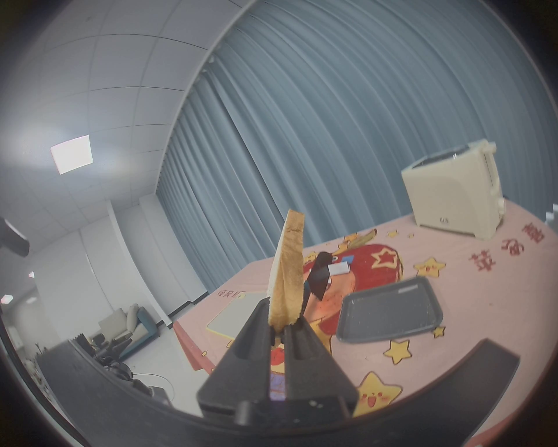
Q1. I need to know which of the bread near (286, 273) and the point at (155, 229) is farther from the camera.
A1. the point at (155, 229)

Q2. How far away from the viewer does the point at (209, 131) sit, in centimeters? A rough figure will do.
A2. 142 cm

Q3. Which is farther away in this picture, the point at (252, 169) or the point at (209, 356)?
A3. the point at (252, 169)

